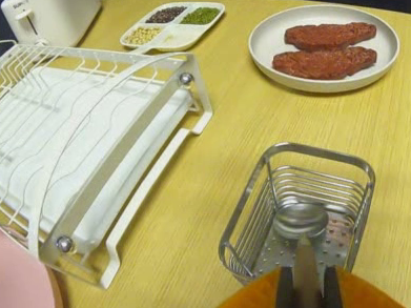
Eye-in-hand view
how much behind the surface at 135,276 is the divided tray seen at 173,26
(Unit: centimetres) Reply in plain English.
Seen from the camera, the divided tray seen at 173,26 lies further off than the surface at 135,276 by about 24.3 cm.
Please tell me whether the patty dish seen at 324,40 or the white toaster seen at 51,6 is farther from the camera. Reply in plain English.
Of the pair the patty dish seen at 324,40 and the white toaster seen at 51,6, the one farther out is the white toaster.
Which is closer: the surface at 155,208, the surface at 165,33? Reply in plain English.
In the depth comparison of the surface at 155,208 and the surface at 165,33, the closer one is the surface at 155,208.
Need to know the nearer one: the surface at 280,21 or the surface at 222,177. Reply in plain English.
Looking at the surface at 280,21 and the surface at 222,177, what sits nearer the lens is the surface at 222,177.
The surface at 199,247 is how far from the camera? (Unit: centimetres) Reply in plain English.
The depth of the surface at 199,247 is 28.5 cm.
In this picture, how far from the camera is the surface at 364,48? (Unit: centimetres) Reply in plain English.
The range from the camera to the surface at 364,48 is 37.6 cm.
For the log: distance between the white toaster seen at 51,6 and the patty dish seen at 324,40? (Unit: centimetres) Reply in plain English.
The patty dish seen at 324,40 lies at a distance from the white toaster seen at 51,6 of about 46.5 cm.
